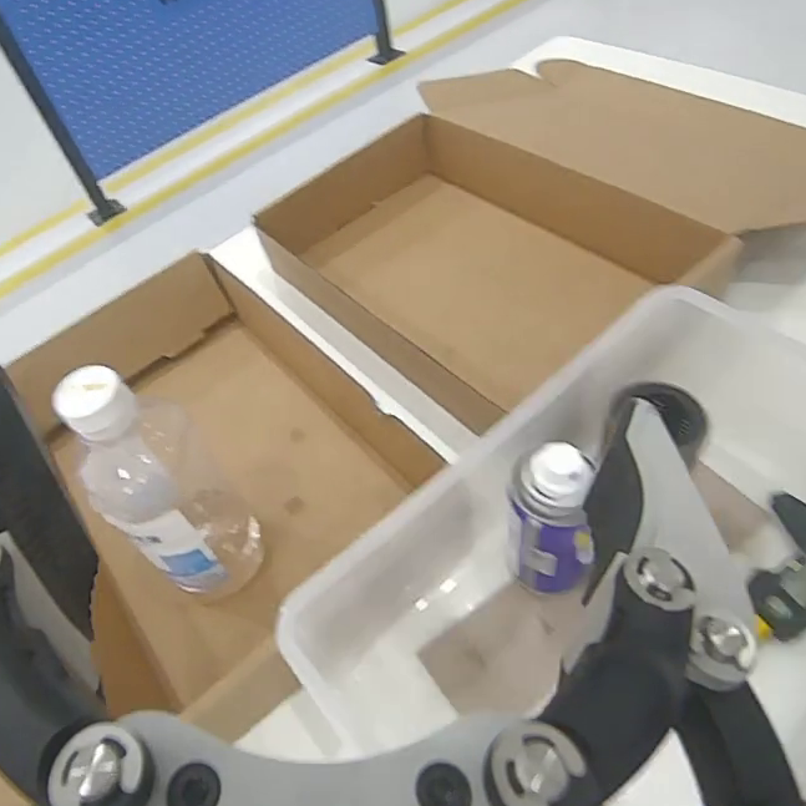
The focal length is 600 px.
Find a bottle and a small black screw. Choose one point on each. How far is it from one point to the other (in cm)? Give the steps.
Bottle: pixel (150, 475), depth ≈ 28.7 cm
Small black screw: pixel (444, 790), depth ≈ 6.1 cm
Offset across the image ≈ 9.4 cm
Depth offset = 28.7 - 6.1 = 22.6 cm
Straight-line distance = √(offset across the image² + depth offset²) = √(9.4² + 22.6²) = 24.5 cm
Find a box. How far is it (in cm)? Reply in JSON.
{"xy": [493, 233], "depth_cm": 54.4}
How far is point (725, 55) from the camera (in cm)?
201.4
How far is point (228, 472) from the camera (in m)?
0.442
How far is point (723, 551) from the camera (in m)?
0.090
